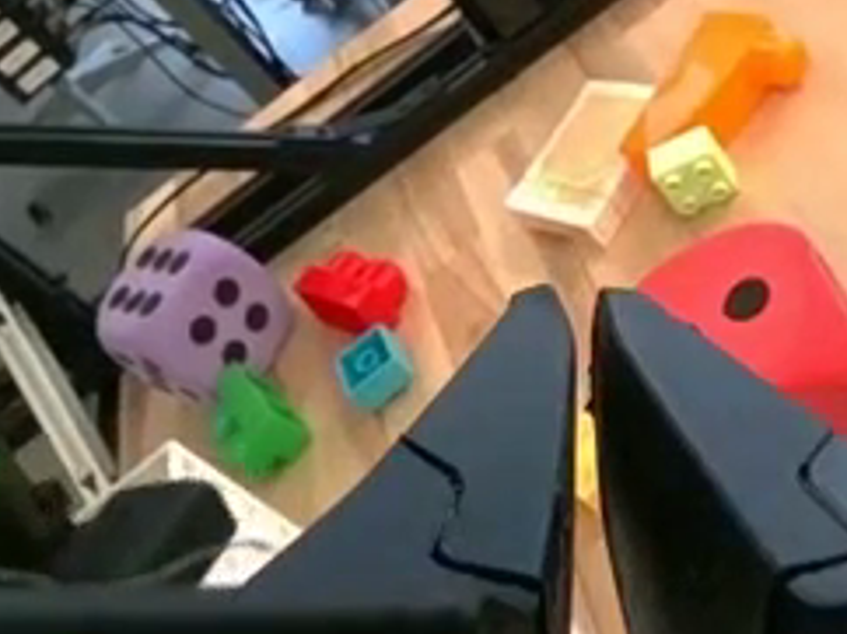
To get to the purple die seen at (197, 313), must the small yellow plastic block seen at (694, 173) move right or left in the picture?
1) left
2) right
1
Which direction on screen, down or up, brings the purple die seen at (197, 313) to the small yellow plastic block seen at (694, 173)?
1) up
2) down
1
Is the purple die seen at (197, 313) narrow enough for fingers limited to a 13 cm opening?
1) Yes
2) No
1
